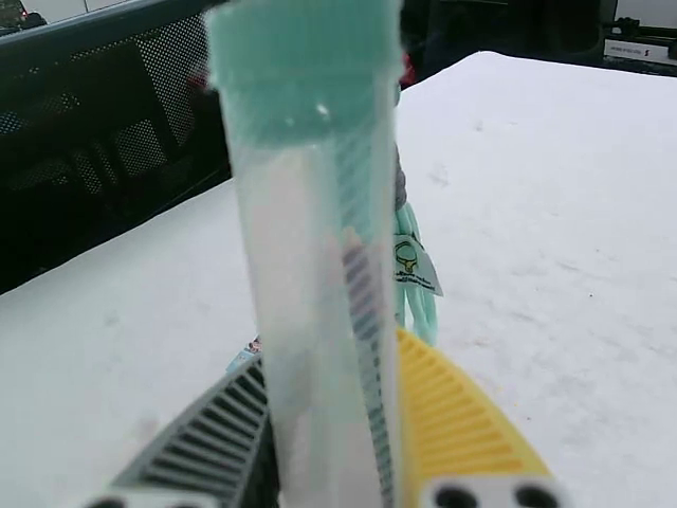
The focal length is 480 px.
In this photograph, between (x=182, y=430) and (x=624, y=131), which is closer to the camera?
(x=182, y=430)

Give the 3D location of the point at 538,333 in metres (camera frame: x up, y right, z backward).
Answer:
(-0.049, 0.122, -0.292)

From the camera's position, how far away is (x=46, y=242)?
58.7cm

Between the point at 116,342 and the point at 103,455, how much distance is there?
93mm

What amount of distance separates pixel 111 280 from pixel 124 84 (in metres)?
0.258

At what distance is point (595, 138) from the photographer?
1.470 ft

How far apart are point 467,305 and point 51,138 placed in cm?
48.2

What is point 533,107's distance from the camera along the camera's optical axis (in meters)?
0.510

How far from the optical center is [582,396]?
256 mm

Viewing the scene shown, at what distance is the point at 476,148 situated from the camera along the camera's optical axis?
467 millimetres

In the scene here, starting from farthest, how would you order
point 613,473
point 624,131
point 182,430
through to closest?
point 624,131 > point 613,473 > point 182,430

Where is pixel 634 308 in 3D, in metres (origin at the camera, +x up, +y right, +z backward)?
(-0.034, 0.181, -0.294)

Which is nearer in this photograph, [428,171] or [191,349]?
[191,349]

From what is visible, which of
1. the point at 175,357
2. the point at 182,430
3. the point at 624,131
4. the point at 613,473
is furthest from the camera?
the point at 624,131

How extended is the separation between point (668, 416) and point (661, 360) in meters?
0.037

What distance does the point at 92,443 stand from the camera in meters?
0.280

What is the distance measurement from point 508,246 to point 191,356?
0.783ft

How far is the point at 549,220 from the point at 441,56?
115.6cm

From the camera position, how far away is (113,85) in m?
0.539

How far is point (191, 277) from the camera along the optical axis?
394 mm

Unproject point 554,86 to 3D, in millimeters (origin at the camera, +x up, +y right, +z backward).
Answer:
(188, 243, -541)

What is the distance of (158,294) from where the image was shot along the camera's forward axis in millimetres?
383
